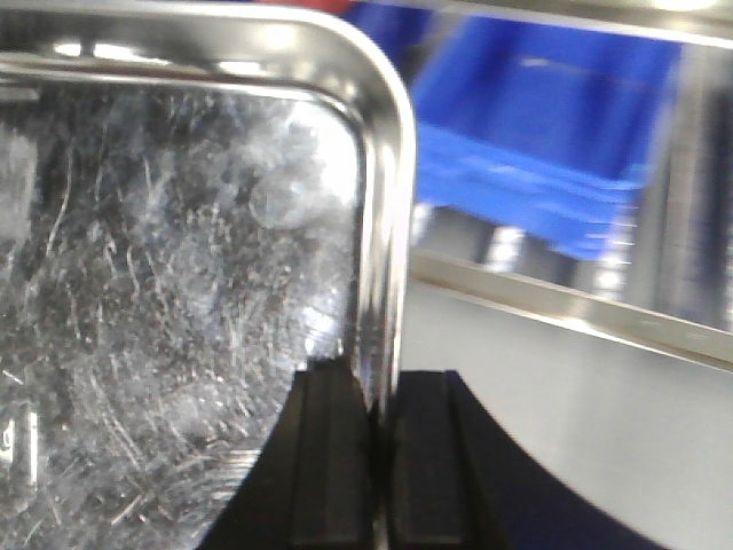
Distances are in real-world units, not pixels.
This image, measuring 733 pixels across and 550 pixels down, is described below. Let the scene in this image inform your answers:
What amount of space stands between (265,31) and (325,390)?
79mm

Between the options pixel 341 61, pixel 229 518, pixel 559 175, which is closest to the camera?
pixel 229 518

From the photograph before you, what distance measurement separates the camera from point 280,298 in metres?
0.13

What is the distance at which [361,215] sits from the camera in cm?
12.6

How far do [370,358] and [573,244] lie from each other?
0.80 metres

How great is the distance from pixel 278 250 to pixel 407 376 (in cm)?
4.3

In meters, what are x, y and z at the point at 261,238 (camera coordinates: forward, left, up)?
(0.130, 0.024, 0.004)

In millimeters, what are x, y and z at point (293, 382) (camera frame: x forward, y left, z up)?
(109, 14, -24)

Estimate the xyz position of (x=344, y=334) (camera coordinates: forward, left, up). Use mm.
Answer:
(127, 5, -18)

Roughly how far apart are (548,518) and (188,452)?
89 mm

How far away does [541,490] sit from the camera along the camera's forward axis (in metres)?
0.07

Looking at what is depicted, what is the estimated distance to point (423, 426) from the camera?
90 millimetres

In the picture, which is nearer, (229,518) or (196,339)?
(229,518)

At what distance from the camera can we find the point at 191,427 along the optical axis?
0.428ft

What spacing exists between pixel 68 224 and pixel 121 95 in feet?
0.11

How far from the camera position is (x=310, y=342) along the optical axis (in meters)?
0.13

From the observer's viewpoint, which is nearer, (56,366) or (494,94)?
(56,366)

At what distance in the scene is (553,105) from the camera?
3.350 ft

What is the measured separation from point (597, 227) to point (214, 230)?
0.74 m

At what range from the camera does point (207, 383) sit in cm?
13.0

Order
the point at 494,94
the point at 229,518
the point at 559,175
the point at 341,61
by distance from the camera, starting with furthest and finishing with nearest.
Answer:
1. the point at 494,94
2. the point at 559,175
3. the point at 341,61
4. the point at 229,518

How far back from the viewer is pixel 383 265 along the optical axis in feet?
0.42

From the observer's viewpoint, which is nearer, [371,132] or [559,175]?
[371,132]
